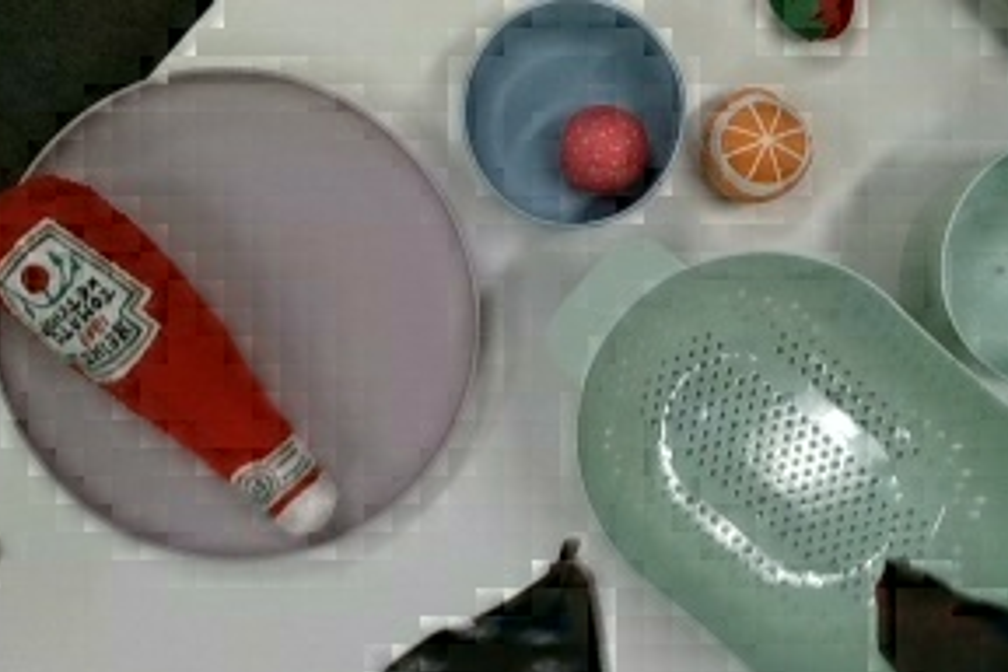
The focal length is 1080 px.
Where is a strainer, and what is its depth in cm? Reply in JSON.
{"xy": [827, 474], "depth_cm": 55.5}
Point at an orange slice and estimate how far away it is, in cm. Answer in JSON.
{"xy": [754, 145], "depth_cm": 55.4}
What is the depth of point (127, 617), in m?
0.578
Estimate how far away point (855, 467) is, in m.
0.553
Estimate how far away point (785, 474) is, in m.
0.556
